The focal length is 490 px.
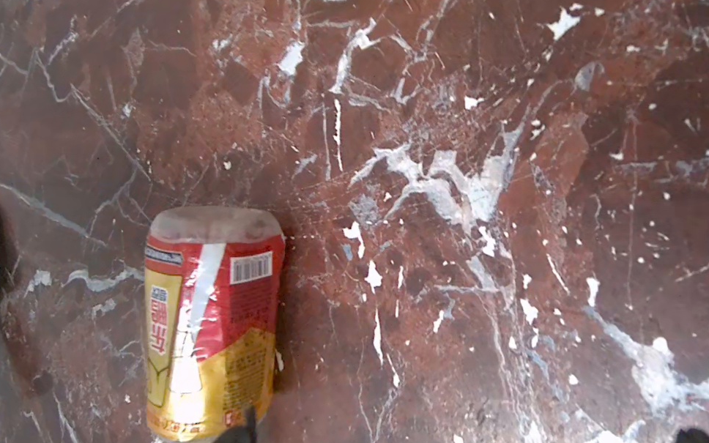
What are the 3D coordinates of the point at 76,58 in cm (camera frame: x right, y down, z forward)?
(-22.1, -12.8, 45.3)

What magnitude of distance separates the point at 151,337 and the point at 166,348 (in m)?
0.01

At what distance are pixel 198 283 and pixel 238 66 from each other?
13.2 centimetres

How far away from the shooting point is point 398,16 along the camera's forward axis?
0.23 metres

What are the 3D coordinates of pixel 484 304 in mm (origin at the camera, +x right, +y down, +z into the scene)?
(57, 34, 212)

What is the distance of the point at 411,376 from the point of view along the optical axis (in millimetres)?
240

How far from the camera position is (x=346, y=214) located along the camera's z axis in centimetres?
26.3

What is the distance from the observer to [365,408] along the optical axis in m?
0.26

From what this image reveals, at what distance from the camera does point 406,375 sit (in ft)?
0.79

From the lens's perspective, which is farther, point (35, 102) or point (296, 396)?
point (35, 102)

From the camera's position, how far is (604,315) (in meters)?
0.18

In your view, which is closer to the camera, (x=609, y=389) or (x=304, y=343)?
(x=609, y=389)

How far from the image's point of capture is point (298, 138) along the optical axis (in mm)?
284

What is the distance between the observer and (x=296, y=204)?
287 millimetres

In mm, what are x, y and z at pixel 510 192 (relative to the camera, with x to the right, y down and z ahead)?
(66, -11, 201)

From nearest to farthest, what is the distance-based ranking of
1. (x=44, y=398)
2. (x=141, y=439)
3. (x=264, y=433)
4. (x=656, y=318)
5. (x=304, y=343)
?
(x=656, y=318), (x=304, y=343), (x=264, y=433), (x=141, y=439), (x=44, y=398)

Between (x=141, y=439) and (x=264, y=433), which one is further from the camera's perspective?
(x=141, y=439)

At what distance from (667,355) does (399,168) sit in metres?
0.14

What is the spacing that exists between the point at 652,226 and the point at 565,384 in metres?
0.07

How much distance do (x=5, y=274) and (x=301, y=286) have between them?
39.6cm

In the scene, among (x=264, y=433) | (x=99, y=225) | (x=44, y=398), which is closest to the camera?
(x=264, y=433)

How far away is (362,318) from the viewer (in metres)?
0.26

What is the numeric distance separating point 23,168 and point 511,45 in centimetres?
48.8
